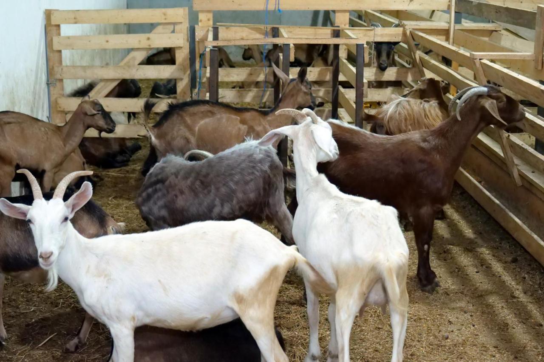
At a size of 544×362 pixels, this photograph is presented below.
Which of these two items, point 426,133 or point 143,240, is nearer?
point 143,240

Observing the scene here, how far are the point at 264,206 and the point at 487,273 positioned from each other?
88.6 inches

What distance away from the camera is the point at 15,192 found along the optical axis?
7414 millimetres

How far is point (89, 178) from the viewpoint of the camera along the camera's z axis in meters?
8.05

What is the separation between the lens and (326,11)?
15695 millimetres

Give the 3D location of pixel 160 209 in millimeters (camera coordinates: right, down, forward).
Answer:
(-909, 229, 5195)

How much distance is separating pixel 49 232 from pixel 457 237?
4442 mm

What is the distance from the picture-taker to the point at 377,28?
28.5 feet

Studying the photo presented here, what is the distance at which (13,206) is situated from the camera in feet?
12.5

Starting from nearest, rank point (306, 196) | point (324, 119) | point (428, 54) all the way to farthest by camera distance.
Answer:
point (306, 196), point (324, 119), point (428, 54)

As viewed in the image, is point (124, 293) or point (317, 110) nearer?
point (124, 293)

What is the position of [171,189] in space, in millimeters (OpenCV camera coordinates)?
(-815, 69, 5191)

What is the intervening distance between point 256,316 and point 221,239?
1.58ft

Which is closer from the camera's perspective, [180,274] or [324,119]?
[180,274]

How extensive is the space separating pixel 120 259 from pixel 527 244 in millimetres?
3910

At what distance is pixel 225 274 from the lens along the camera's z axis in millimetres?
3609

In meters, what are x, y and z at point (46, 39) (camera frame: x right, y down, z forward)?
(-2.93, -1.85, 8.29)

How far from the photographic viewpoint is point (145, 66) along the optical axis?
827 cm

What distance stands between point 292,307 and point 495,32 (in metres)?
6.12

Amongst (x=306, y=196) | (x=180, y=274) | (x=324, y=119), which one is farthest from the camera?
(x=324, y=119)

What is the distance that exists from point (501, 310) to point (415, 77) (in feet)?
13.8

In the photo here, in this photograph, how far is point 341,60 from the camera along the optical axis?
8703 mm

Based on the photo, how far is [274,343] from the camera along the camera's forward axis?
366 centimetres
